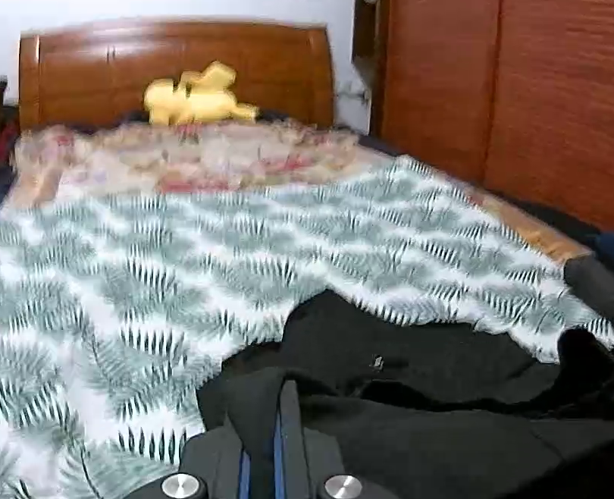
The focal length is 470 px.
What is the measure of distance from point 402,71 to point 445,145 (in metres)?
0.415

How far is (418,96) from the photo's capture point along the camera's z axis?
5.560 ft

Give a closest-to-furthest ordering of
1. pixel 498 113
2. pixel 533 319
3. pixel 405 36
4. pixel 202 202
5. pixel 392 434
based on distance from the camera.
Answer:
pixel 392 434 → pixel 533 319 → pixel 202 202 → pixel 498 113 → pixel 405 36

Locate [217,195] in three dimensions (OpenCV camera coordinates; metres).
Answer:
(-0.226, -0.139, 1.168)

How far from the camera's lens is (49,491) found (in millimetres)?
322

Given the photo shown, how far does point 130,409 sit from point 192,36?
1.822 metres

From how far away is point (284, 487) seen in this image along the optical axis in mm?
80

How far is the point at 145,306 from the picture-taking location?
2.125 feet

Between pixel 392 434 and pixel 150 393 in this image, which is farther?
pixel 150 393

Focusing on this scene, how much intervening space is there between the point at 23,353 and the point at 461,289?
683 mm

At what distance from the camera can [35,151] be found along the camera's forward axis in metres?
1.417

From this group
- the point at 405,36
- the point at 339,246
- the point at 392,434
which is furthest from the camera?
the point at 405,36

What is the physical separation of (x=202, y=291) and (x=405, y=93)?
1.392 m

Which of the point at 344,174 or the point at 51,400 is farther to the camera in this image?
the point at 344,174

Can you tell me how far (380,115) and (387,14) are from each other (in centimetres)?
45.3

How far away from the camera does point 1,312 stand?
0.590 meters

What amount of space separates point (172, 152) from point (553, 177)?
3.999ft

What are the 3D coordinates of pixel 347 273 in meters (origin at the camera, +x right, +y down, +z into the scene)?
(0.070, 0.041, 0.804)

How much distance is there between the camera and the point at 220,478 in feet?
0.266

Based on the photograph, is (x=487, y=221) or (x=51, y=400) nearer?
(x=51, y=400)

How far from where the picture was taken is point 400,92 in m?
1.816

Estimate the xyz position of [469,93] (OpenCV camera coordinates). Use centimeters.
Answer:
(53.8, -51.3, 141.8)

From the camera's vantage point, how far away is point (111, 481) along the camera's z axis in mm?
350
